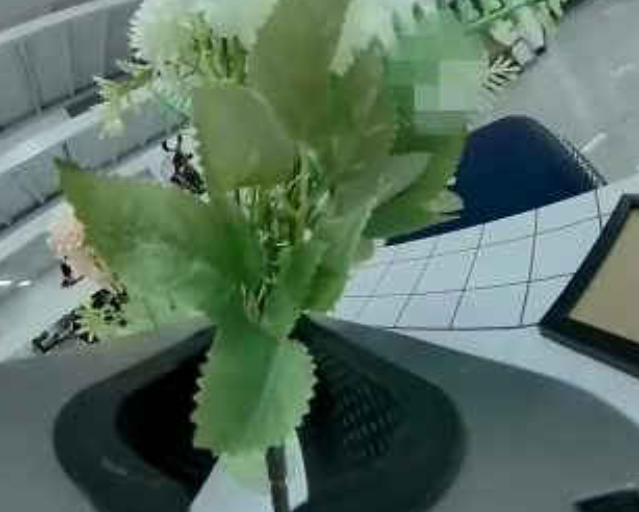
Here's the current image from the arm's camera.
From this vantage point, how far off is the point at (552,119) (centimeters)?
279.8 centimeters
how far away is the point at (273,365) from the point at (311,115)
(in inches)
3.3 inches
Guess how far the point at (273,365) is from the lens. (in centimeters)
10.8 centimeters
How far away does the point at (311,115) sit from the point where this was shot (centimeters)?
9.3 centimeters
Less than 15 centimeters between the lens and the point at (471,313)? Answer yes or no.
No
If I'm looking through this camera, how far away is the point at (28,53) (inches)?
26.0 inches
